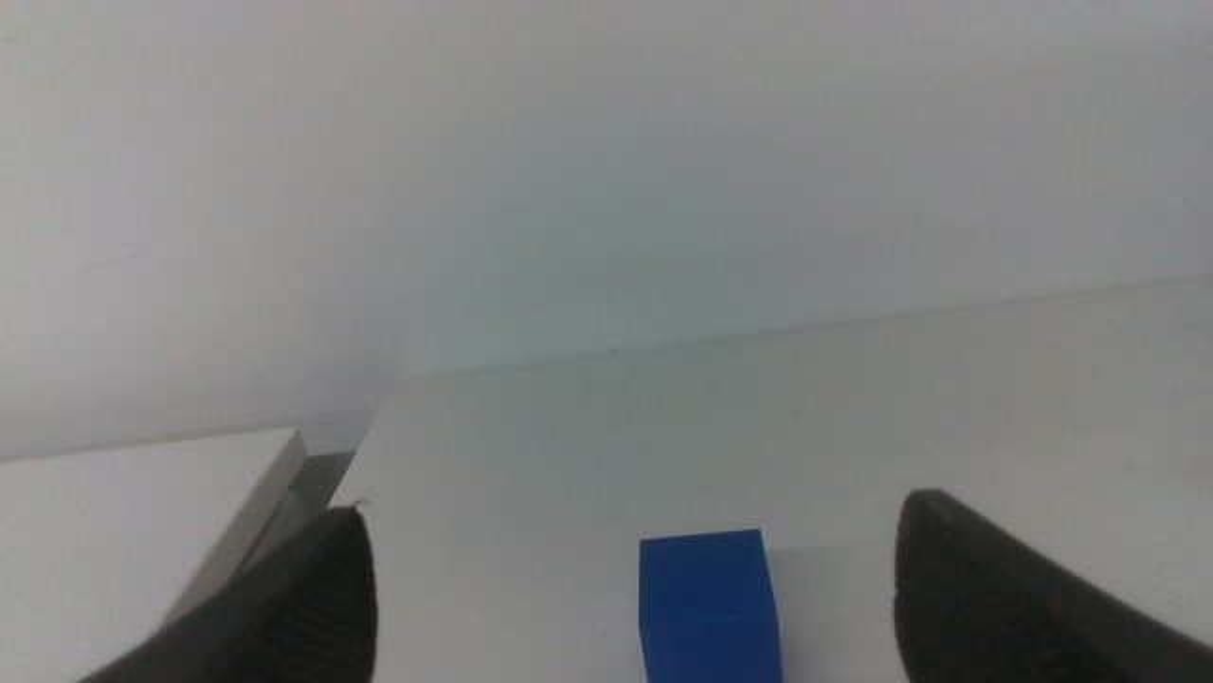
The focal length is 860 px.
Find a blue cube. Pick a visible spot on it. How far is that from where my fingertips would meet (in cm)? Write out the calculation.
Where the fingertips would meet: pixel (642, 552), depth ~ 11.9 cm
Blue cube: pixel (707, 606), depth ~ 31.7 cm
Ahead = object depth - fingertip depth = 31.7 - 11.9 = 19.8 cm
Right of the fingertips ~ 3.0 cm
Down from the fingertips ~ 6.7 cm
Total distance = sqrt(ahead**2 + right**2 + down**2) = sqrt(19.8**2 + 3.0**2 + 6.7**2) = 21.1 cm
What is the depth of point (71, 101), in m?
0.574
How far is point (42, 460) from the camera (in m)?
0.630
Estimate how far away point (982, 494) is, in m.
0.427
